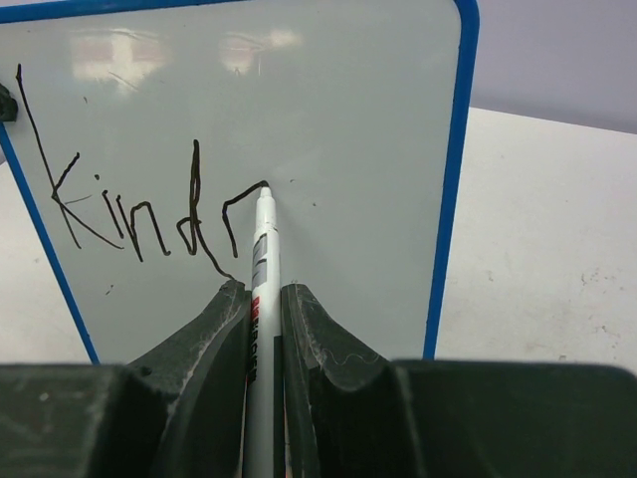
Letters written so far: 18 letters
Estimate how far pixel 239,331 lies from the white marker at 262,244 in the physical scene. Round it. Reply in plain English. About 0.06 meters.
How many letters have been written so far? 18 letters have been written so far.
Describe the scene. A black gripper holds a white marker against a whiteboard with a blue edge. Dark handwriting runs across the left part of the board, and the marker tip is at the end of the last letter. A pale, slightly marked surface lies around the board.
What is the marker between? The marker is between the two black fingers of the gripper.
